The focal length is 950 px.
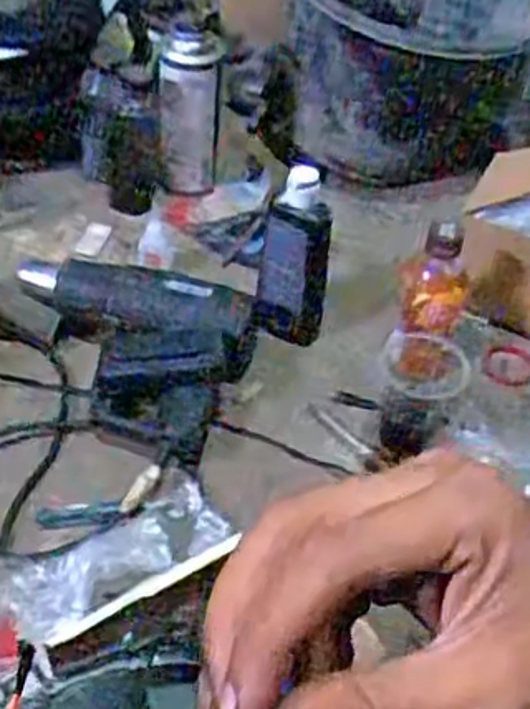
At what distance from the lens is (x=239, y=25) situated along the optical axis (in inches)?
56.56

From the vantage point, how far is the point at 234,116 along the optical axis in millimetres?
1161

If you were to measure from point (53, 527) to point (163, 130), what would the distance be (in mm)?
445

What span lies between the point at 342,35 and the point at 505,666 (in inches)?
32.76

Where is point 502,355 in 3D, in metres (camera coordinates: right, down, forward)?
(0.217, 0.004, 0.887)

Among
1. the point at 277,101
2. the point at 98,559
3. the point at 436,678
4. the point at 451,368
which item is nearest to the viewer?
the point at 436,678

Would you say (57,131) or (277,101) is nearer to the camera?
(57,131)

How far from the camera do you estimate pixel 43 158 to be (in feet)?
3.41

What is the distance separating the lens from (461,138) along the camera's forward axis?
1135 mm

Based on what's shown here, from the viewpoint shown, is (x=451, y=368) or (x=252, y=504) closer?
(x=252, y=504)

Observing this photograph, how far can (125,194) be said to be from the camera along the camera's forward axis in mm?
1053

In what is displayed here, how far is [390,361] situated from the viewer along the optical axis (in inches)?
34.10

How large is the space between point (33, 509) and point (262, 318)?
0.926 ft

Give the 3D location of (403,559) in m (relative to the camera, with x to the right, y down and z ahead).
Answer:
(0.036, 0.054, 0.247)

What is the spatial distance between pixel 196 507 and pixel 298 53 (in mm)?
535

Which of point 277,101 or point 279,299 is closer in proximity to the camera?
point 279,299

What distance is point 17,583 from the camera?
0.68m

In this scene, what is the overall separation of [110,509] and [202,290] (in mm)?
224

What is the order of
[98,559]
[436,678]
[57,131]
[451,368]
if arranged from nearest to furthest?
1. [436,678]
2. [98,559]
3. [451,368]
4. [57,131]

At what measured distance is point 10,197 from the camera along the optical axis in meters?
1.04

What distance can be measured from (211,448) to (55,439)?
0.13 meters

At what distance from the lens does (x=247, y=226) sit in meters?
1.02

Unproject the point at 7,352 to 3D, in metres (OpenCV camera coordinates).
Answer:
(-0.236, 0.000, 0.867)
